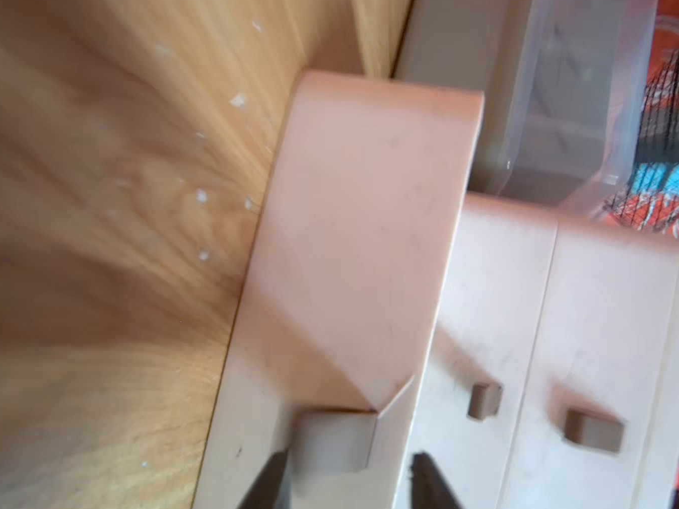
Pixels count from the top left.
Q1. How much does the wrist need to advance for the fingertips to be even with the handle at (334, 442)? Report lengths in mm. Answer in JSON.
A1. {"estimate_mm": 18}

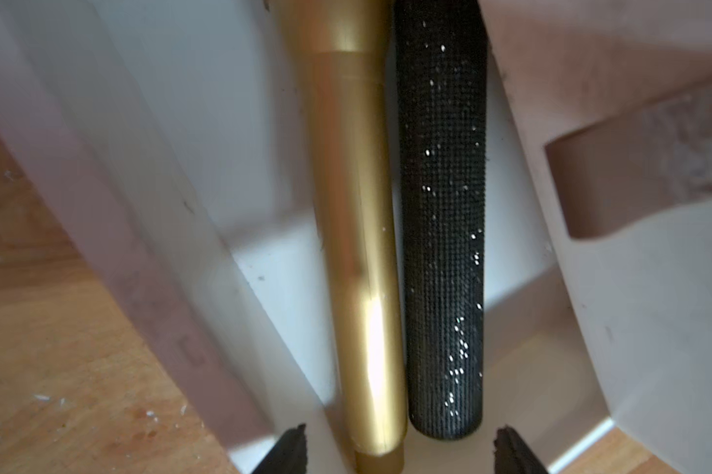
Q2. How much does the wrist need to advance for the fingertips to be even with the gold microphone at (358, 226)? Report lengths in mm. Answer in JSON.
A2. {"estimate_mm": 63}

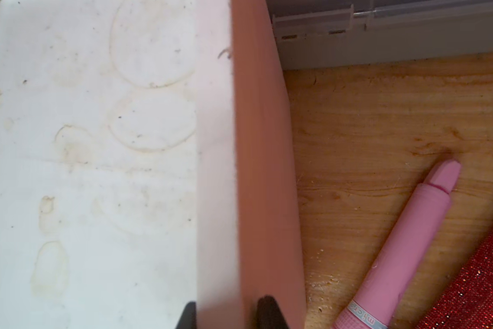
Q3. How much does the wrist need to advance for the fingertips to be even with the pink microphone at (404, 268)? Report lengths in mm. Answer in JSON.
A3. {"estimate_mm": 140}

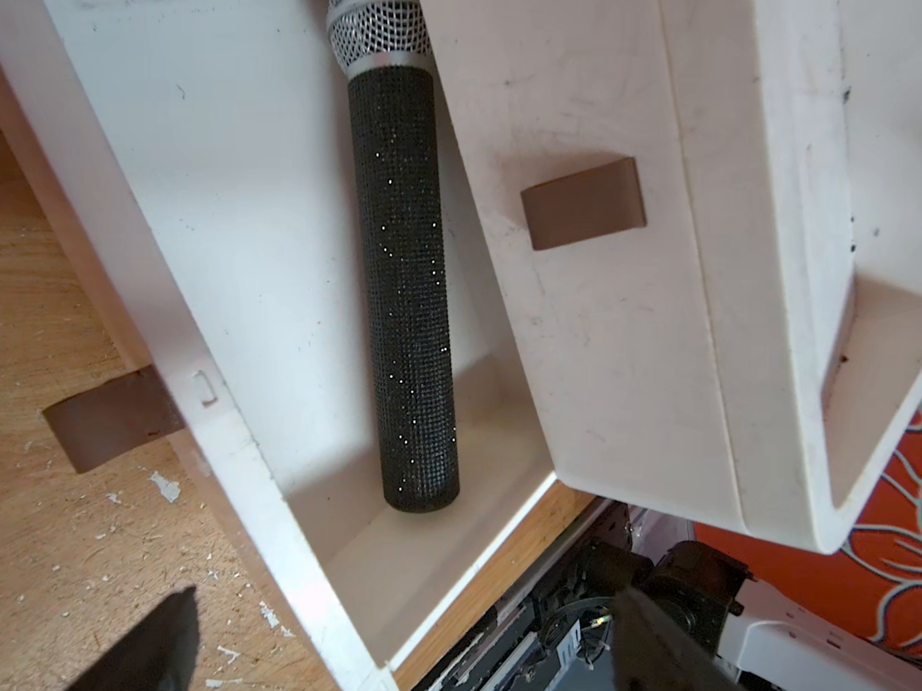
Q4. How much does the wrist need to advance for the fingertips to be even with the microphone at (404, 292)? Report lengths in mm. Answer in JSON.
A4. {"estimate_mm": 137}

